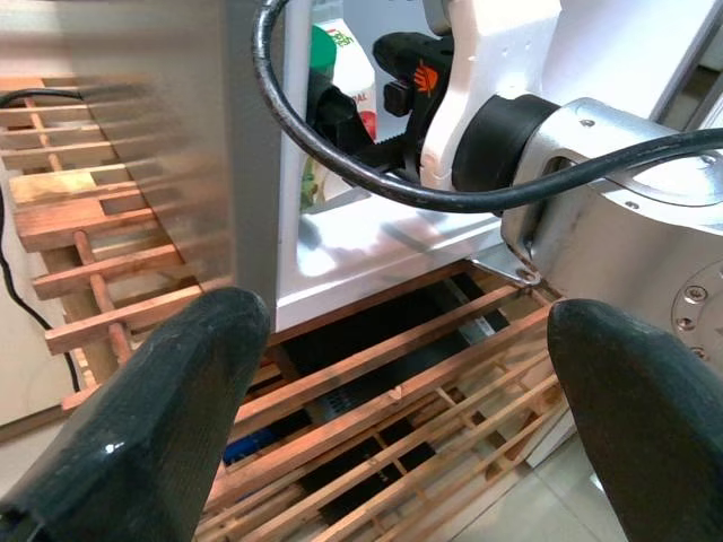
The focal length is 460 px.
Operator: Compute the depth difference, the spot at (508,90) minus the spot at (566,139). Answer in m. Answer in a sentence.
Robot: Measured from the camera, the spot at (508,90) sits behind the spot at (566,139) by 0.025 m.
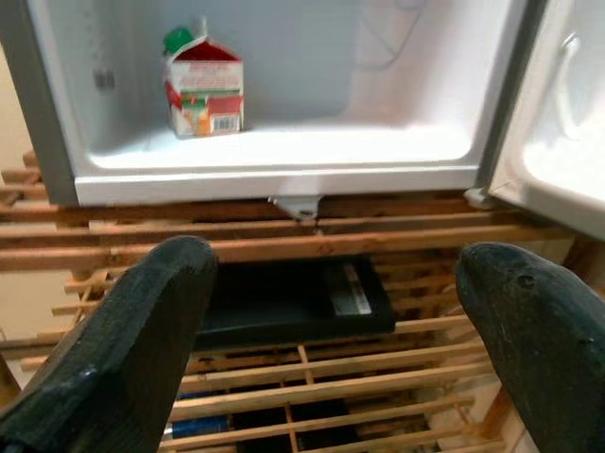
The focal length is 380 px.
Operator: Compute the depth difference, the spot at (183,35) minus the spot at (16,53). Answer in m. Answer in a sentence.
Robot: Measured from the camera, the spot at (183,35) sits behind the spot at (16,53) by 0.096 m.
